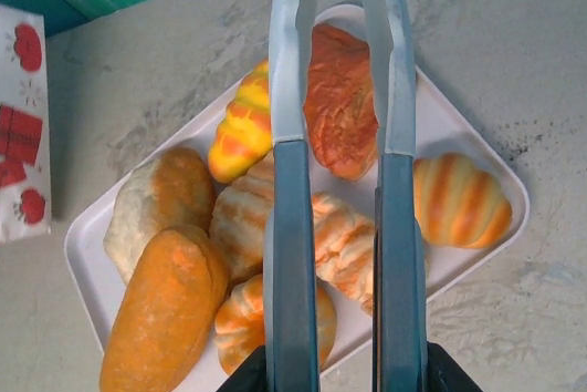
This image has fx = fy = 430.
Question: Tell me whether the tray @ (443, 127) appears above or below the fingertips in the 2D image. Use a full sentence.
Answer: In the 2D image, the tray @ (443, 127) is above the fingertips.

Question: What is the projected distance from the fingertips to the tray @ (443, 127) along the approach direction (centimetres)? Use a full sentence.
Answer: For the fingertips to be even with the tray @ (443, 127), the arm must advance 28 centimetres.

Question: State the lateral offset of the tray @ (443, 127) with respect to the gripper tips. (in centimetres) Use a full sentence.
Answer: Measured left/right from the fingertips, the tray @ (443, 127) sits 8 centimetres right.

